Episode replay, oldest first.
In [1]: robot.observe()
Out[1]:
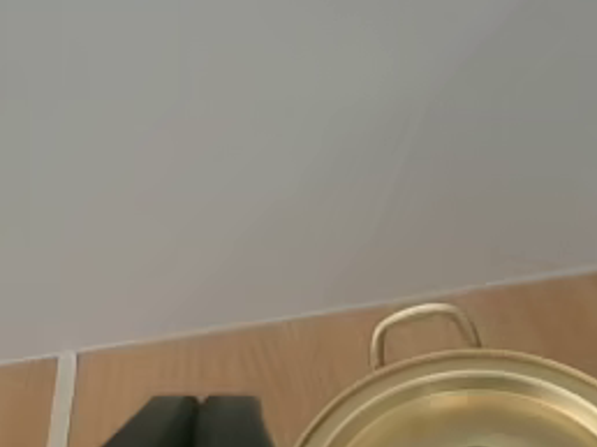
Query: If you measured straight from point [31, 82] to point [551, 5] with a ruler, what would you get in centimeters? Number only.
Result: 26.5
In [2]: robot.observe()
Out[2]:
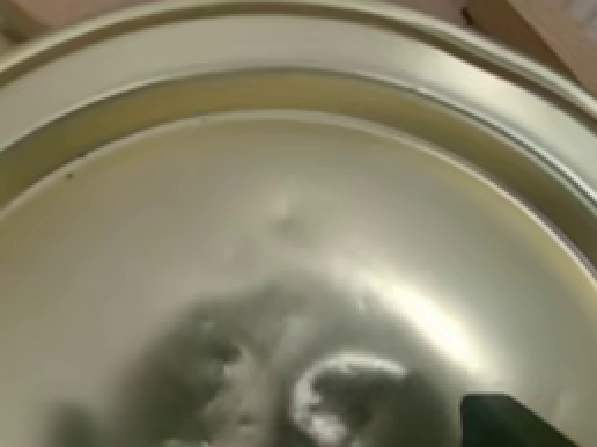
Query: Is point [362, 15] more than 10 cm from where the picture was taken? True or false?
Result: true
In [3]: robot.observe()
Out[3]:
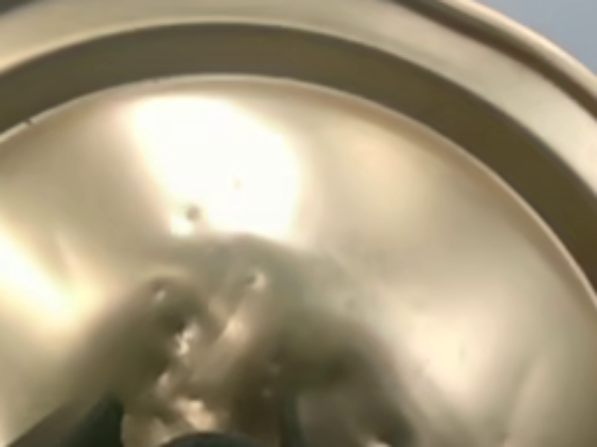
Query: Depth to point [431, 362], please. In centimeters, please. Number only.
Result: 13.9
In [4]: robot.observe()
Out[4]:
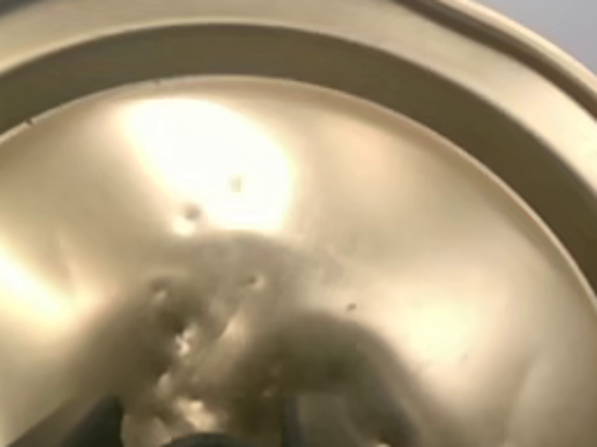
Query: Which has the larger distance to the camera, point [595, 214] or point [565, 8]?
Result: point [565, 8]
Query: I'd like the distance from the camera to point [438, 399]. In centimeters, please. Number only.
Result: 13.8
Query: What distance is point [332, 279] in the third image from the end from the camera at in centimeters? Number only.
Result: 14.3
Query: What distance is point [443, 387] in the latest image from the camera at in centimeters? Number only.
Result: 13.8
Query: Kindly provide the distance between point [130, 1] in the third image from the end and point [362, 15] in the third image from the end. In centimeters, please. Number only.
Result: 9.8
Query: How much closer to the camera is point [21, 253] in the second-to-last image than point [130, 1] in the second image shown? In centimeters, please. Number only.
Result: 8.0
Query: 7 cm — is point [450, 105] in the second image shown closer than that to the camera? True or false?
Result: false
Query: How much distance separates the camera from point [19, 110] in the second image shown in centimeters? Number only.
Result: 14.2
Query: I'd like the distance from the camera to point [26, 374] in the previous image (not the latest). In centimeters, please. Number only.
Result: 14.2
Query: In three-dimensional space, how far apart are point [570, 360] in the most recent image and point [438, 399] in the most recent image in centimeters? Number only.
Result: 2.1
